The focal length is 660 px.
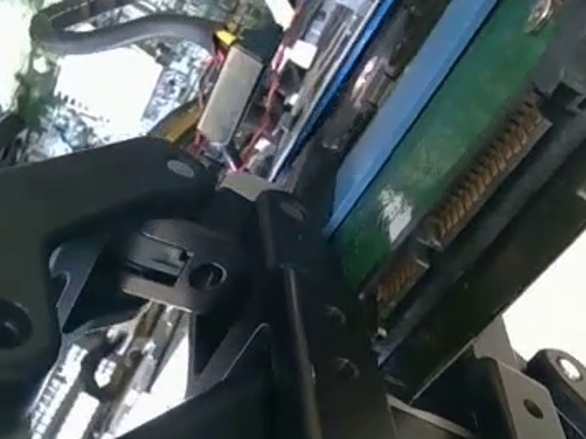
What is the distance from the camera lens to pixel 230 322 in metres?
0.12

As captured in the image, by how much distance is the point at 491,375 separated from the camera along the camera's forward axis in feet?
0.34

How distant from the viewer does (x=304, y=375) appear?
0.259 ft

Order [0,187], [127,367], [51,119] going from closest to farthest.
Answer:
1. [0,187]
2. [51,119]
3. [127,367]

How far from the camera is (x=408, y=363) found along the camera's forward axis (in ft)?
0.36

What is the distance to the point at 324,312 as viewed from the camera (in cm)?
9.1

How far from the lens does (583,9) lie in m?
0.08

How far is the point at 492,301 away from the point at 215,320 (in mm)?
47

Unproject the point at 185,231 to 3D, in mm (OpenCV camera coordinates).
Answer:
(-18, 2, 109)

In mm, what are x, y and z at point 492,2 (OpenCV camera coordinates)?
(32, -35, 104)

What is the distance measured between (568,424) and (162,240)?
7.6cm

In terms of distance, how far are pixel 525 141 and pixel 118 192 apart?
60 mm

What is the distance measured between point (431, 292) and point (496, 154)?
25 mm

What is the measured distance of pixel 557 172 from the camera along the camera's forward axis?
9.1 cm

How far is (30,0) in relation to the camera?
0.33 meters

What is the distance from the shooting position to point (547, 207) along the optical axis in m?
0.09

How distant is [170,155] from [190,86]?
0.795 feet

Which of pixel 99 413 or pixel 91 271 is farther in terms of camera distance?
pixel 99 413

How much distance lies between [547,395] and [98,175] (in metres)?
0.08

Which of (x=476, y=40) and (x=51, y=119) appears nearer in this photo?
(x=476, y=40)

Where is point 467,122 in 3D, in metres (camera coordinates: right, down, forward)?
(0.027, -0.015, 0.101)

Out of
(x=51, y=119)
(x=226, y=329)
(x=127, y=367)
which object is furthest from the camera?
(x=127, y=367)

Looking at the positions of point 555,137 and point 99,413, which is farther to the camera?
point 99,413
